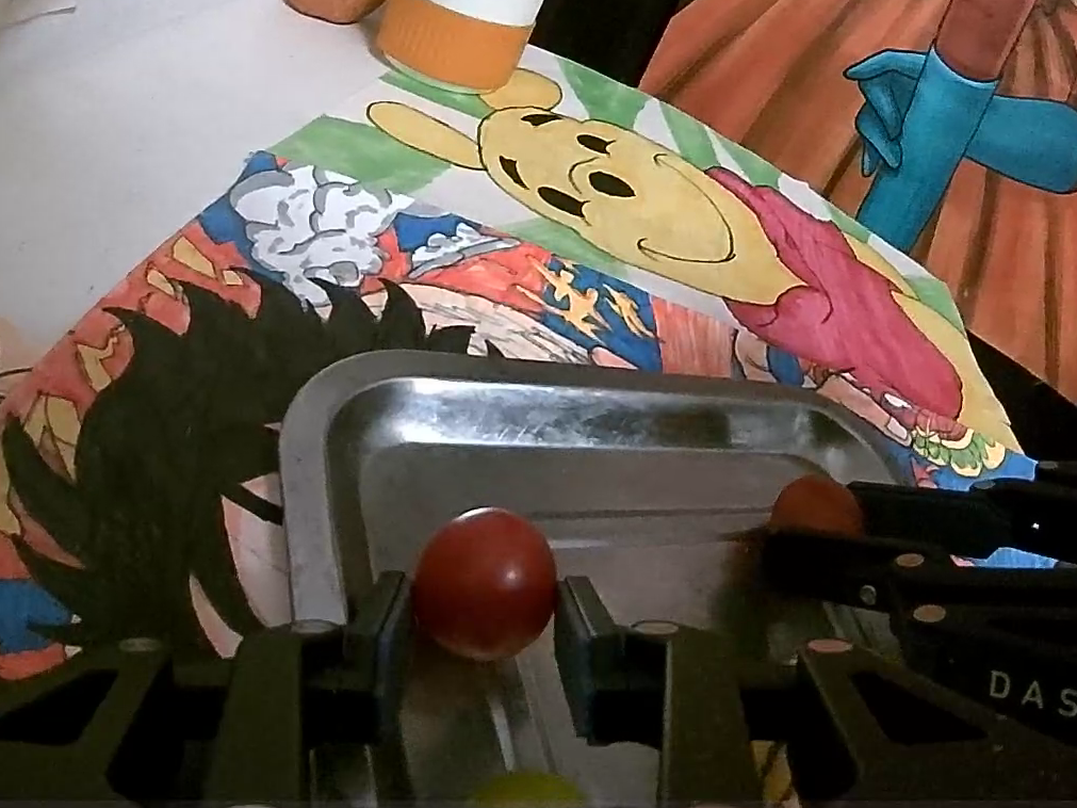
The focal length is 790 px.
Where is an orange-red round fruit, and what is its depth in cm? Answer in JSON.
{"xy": [814, 505], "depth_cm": 21.2}
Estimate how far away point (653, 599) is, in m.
0.20
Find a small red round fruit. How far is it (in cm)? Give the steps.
Position in the image: (483, 597)
Opposite edges: (478, 660), (490, 508)
Size in pixels = sqrt((490 - 478)^2 + (660 - 508)^2) = 152 px
Real size ≈ 3.1 cm
Depth = focal length * real size / size in pixels = 790 * 3.1 / 152 = 16.1 cm
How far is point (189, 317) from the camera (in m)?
0.21
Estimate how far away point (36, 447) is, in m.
0.17
